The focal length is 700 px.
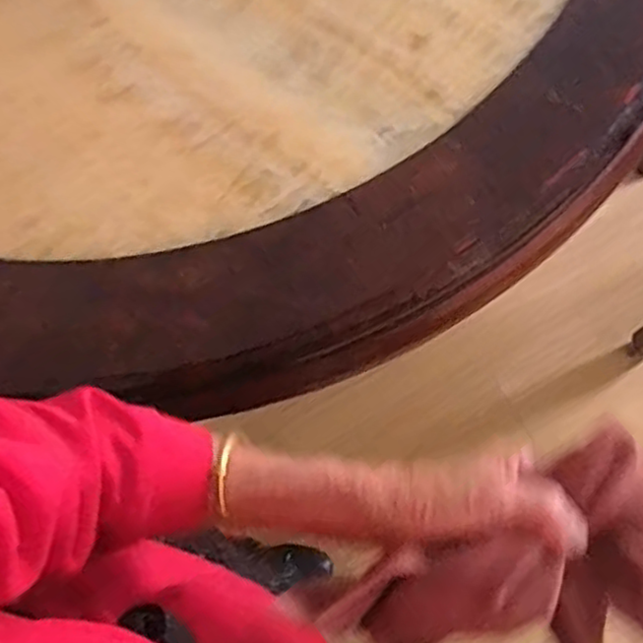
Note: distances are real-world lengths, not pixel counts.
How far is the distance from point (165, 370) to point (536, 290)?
3.022 ft

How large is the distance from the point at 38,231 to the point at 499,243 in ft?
1.343

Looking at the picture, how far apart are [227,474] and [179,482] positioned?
1.01 inches

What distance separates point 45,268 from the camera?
0.645 m

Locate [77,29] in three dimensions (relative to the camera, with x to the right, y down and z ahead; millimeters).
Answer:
(-231, -281, 709)

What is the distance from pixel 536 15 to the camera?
2.154ft

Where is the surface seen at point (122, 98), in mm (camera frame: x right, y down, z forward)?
(-183, -208, 684)

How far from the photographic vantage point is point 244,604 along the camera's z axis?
458mm

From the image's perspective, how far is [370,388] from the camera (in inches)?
52.22

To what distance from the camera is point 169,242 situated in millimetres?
637

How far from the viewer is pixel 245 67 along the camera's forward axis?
2.231ft

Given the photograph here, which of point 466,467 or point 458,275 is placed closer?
point 466,467

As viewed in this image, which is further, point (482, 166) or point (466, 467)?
point (482, 166)

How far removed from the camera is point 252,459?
39.5cm

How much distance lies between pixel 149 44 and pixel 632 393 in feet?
3.312

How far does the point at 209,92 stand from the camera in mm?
676

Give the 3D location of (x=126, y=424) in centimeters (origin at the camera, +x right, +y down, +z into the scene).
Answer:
(-10.4, 5.6, 39.5)

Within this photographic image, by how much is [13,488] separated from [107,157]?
1.383 ft

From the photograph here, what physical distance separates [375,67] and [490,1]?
13.4 centimetres

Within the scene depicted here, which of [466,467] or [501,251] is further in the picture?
[501,251]

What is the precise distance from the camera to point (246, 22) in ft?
2.295
